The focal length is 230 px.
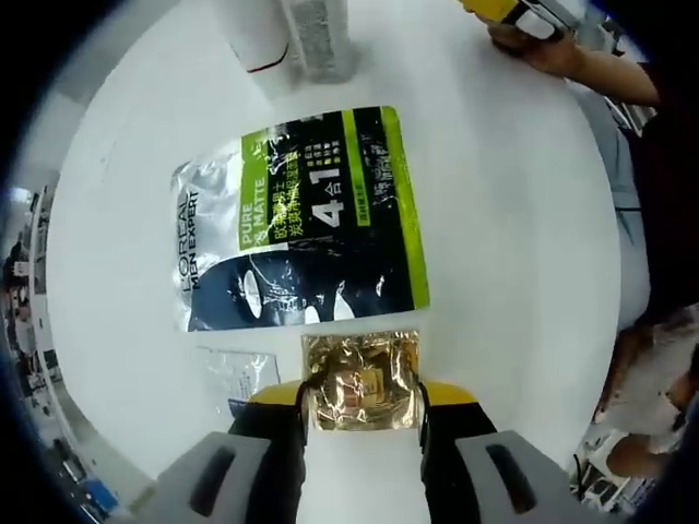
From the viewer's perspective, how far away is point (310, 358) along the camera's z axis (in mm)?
113

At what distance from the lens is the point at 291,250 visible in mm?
113

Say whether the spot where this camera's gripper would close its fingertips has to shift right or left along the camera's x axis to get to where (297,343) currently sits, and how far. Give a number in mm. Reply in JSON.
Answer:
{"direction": "left", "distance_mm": 30}

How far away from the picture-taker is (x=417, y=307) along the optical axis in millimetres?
113

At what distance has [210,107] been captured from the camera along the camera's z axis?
0.379 feet

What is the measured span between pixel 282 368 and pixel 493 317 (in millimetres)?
121

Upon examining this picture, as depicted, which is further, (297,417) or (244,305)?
(244,305)

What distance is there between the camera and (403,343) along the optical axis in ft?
0.366

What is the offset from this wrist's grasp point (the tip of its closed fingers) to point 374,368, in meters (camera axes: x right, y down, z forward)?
(0.010, -0.006, -0.020)

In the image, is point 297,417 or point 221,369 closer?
point 297,417

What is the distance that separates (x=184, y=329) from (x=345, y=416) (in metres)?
0.116

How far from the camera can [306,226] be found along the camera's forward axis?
0.367ft

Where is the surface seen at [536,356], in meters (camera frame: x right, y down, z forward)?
(0.117, 0.054, 0.112)

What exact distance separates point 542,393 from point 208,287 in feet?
0.774

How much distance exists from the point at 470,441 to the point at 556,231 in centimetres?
14.0

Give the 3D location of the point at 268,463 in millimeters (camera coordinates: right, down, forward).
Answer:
(-27, 55, 47)

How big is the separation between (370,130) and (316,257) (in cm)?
7.7

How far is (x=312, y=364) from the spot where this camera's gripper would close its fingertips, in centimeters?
2.5

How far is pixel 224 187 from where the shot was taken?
115 mm

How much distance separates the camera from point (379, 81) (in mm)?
113

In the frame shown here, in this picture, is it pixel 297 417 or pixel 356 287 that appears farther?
pixel 356 287

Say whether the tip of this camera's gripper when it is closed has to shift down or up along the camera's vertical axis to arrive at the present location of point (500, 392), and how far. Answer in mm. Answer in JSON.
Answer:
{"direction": "down", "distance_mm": 24}

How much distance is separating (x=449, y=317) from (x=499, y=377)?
56 millimetres

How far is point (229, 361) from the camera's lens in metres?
0.116

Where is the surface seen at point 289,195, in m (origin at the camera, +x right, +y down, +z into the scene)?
(-0.036, -0.041, 0.111)
